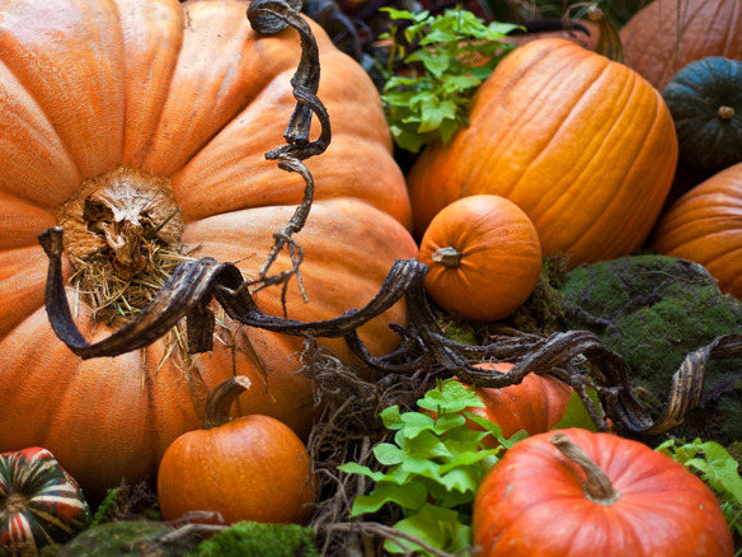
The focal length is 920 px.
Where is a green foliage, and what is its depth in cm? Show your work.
Pixel: (433, 467)
Edges: (399, 552), (463, 385)
Size in pixels = √((463 - 399)² + (552 - 385)²) = 179 px
Actual size ≈ 14.3 cm
Depth = focal length · actual size / size in pixels = 920 · 14.3 / 179 = 73.5 cm
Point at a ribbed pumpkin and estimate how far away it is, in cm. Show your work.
Pixel: (560, 151)
Edges: (426, 149), (675, 157)
Size in pixels = √((675 - 426)² + (157 - 149)²) = 249 px
Actual size ≈ 29.5 cm
Depth = focal length · actual size / size in pixels = 920 · 29.5 / 249 = 109.0 cm
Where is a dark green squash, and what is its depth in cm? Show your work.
Pixel: (718, 112)
Edges: (709, 57), (728, 165)
Size in pixels = √((728 - 709)² + (165 - 57)²) = 110 px
Actual size ≈ 14.2 cm
Depth = focal length · actual size / size in pixels = 920 · 14.2 / 110 = 118.8 cm
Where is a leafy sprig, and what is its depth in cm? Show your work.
Pixel: (441, 74)
Edges: (397, 143), (472, 13)
Size in pixels = √((472 - 397)² + (143 - 13)²) = 150 px
Actual size ≈ 18.7 cm
Depth = focal length · actual size / size in pixels = 920 · 18.7 / 150 = 114.7 cm
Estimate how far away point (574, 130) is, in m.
1.080
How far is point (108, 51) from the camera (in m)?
0.887
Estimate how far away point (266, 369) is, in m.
0.863
